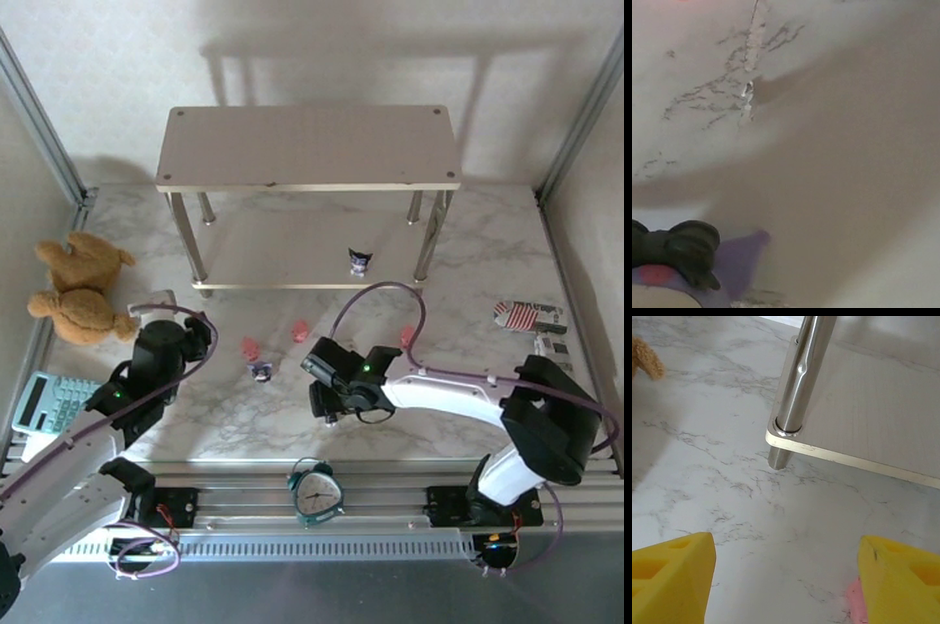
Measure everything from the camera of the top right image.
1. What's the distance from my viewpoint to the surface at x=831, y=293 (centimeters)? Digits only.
13
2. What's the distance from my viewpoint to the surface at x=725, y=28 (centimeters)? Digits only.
12
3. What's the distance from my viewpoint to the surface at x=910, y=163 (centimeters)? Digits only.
12
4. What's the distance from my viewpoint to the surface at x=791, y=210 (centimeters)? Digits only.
12
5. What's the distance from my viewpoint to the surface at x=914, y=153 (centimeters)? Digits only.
12
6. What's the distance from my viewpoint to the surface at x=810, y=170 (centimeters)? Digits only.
12
